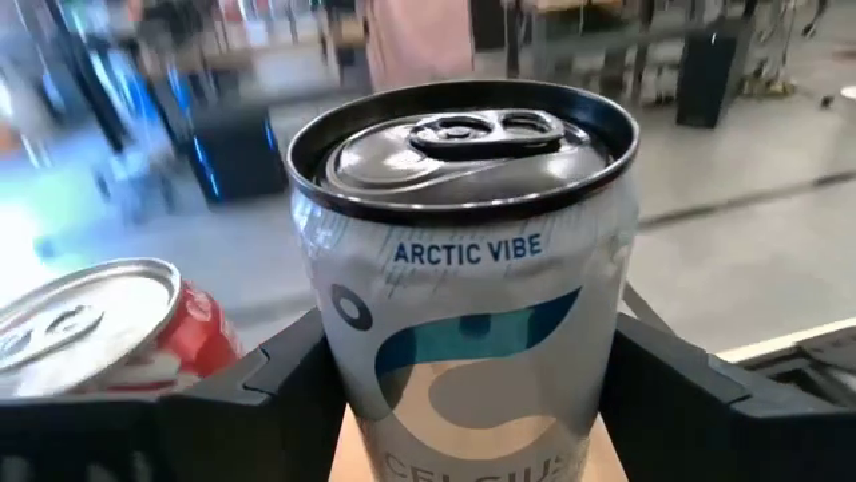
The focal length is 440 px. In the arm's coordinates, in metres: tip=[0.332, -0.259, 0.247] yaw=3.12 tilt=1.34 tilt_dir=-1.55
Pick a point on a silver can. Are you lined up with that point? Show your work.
Silver can: at (460, 268)
Spot straight below the gripper: (481, 315)
Gap right in the picture ≈ -0.001 m
Gap up in the picture ≈ -0.033 m, ignoring height (the point only appears above the landing spot because of the viewpoint)
Picture right, in the arm's axes = (cos(yaw), sin(yaw)) = (cos(3.12), sin(3.12)) = (-1.000, 0.022)
Picture up, in the arm's axes = (-sin(yaw), cos(yaw)) = (-0.022, -1.000)
Move = gap right × picture right + gap up × picture up = -0.001 × (-1.000, 0.022) + (-0.033) × (-0.022, -1.000) = (0.002, 0.033) m
Goal = tip + move = (0.332, -0.259) + (0.002, 0.033) = (0.334, -0.226) m
Distance to move = √(0.002² + 0.033²) = 0.033 m
Lined up (within 0.02 m)? 0.033 ≥ 0.02, so no
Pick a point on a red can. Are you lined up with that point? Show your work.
Red can: at (109, 340)
Spot straight below the gripper: (481, 315)
Gap right in the picture ≈ -0.092 m
Gap up in the picture ≈ -0.005 m
Picture right, in the arm's axes = (cos(yaw), sin(yaw)) = (cos(3.12), sin(3.12)) = (-1.000, 0.022)
Picture up, in the arm's axes = (-sin(yaw), cos(yaw)) = (-0.022, -1.000)
Move = gap right × picture right + gap up × picture up = -0.092 × (-1.000, 0.022) + (-0.005) × (-0.022, -1.000) = (0.092, 0.003) m
Goal = tip + move = (0.332, -0.259) + (0.092, 0.003) = (0.424, -0.256) m
Distance to move = √(0.092² + 0.003²) = 0.092 m
Lined up (within 0.02 m)? 0.092 ≥ 0.02, so no
